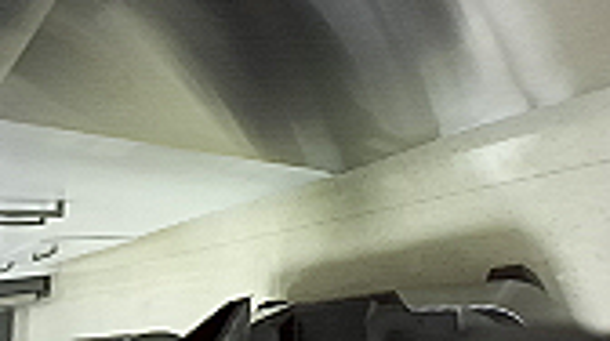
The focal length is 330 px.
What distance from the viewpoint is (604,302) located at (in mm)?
558

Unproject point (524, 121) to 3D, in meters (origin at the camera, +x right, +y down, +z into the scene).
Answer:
(0.444, -0.100, 0.660)

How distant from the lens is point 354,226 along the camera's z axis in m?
0.846

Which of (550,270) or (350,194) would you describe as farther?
(350,194)

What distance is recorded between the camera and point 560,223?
60.8 cm

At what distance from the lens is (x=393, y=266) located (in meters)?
0.775

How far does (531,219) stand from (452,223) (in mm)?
145

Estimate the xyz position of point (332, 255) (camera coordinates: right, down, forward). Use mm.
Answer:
(74, 227, 873)

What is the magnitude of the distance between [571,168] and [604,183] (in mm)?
52

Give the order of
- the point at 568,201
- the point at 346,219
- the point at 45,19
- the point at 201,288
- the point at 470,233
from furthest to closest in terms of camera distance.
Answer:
the point at 201,288 → the point at 346,219 → the point at 470,233 → the point at 568,201 → the point at 45,19

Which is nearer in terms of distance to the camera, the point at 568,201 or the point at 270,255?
the point at 568,201

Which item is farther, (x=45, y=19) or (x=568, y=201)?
(x=568, y=201)

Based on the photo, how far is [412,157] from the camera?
30.78 inches

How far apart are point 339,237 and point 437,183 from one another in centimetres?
28.5

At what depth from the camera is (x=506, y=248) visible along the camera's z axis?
2.140ft

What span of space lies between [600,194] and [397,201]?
368 millimetres

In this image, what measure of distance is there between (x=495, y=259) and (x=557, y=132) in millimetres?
274

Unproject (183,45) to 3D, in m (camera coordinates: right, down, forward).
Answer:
(-0.090, -0.094, 0.243)

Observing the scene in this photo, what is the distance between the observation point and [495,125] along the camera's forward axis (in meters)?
0.690

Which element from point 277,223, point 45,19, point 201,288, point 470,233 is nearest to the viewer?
point 45,19

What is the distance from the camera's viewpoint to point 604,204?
1.888 feet

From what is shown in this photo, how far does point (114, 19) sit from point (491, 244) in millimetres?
726

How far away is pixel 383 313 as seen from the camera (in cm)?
50.7
